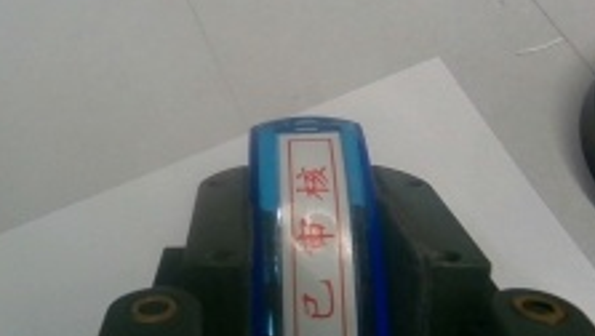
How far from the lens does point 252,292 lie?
0.08m

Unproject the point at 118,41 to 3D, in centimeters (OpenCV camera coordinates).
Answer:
(-5.5, -3.9, 17.5)

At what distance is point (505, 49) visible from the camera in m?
0.17

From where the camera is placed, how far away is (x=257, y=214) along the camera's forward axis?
0.09 metres

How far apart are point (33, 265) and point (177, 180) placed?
0.04m

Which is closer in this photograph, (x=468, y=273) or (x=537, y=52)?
(x=468, y=273)

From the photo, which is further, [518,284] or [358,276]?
[518,284]

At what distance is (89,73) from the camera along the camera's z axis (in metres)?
0.17

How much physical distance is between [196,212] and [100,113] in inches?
3.35

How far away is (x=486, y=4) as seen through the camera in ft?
0.57

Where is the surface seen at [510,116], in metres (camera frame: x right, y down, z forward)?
(0.056, -0.013, 0.156)

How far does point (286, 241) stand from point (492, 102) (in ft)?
0.30

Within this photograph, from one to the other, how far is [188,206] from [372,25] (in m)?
0.08

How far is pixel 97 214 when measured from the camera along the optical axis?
0.485 ft

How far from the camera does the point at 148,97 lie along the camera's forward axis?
165mm

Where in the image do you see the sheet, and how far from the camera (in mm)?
[78,278], 140 mm

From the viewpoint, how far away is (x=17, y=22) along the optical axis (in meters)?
0.18

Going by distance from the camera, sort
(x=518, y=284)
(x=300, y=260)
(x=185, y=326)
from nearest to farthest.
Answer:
1. (x=185, y=326)
2. (x=300, y=260)
3. (x=518, y=284)
